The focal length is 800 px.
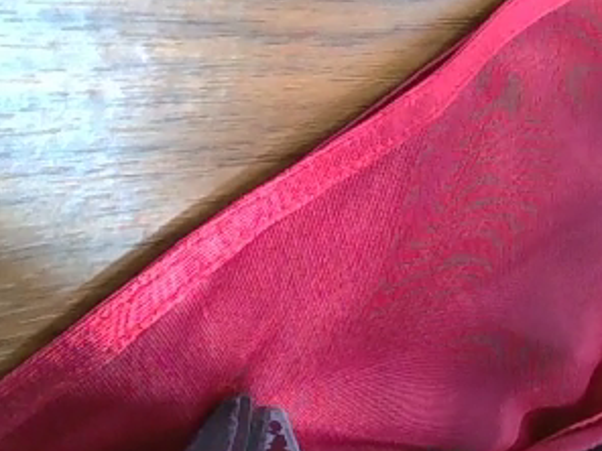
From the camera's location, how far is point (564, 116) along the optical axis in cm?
18.2

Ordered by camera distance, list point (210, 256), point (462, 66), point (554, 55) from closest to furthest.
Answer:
1. point (210, 256)
2. point (462, 66)
3. point (554, 55)

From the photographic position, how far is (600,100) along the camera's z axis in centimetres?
18.8

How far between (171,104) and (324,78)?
28mm

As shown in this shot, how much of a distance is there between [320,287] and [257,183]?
0.029 meters

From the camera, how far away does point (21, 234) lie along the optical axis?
106 millimetres

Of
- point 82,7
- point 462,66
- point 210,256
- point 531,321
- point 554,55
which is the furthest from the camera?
point 531,321

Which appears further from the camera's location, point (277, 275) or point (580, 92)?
point (580, 92)

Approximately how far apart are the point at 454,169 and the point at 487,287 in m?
0.039

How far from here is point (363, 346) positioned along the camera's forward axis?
16.8cm

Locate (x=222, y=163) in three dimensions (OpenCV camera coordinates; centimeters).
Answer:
(-1.2, -0.9, 12.4)

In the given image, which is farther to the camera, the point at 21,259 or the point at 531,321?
the point at 531,321

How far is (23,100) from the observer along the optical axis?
99 mm

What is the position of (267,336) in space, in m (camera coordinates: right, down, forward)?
(-0.006, 0.021, 0.146)

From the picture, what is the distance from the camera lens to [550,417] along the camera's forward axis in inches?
9.11

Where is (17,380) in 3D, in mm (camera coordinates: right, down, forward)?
(-41, 22, 112)

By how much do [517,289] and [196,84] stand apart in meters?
0.115

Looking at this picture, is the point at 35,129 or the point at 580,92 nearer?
the point at 35,129

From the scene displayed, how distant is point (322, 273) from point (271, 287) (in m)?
0.012

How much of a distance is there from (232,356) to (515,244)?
8.3cm

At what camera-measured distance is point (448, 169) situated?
0.535 ft

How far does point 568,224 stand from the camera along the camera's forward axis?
0.664 feet

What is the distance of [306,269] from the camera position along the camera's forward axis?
14.6 centimetres
